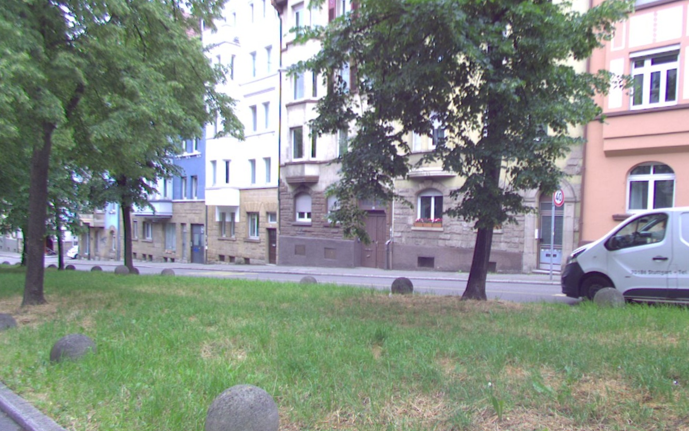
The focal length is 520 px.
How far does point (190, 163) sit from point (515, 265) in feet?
88.5

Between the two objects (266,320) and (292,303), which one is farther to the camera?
(292,303)

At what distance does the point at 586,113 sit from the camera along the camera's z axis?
7.39 metres

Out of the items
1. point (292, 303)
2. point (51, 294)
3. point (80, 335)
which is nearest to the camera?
point (80, 335)

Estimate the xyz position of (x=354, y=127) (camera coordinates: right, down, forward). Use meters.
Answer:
(0.19, -1.43, 8.89)

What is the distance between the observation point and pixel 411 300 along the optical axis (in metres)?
9.38

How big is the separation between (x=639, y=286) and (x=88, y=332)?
371 inches

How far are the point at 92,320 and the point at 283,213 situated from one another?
68.9 ft

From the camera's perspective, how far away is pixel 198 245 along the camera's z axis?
38.4 metres

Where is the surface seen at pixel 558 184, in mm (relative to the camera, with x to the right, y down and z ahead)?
(2938, -412, 6906)

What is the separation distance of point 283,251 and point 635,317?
24.5 metres

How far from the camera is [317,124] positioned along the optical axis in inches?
307

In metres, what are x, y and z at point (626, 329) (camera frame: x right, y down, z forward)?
(3.35, 1.31, 5.84)

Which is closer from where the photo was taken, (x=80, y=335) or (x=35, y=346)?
(x=35, y=346)

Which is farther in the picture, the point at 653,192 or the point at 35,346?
the point at 653,192

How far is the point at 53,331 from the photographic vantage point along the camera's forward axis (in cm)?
823

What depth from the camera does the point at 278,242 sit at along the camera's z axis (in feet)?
101

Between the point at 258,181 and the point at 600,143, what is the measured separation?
67.7 ft

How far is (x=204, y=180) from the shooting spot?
3728cm

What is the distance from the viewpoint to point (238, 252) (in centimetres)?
3389

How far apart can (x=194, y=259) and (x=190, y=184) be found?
205 inches

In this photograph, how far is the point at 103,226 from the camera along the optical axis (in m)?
51.4

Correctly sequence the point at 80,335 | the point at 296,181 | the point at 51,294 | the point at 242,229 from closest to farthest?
the point at 80,335, the point at 51,294, the point at 296,181, the point at 242,229
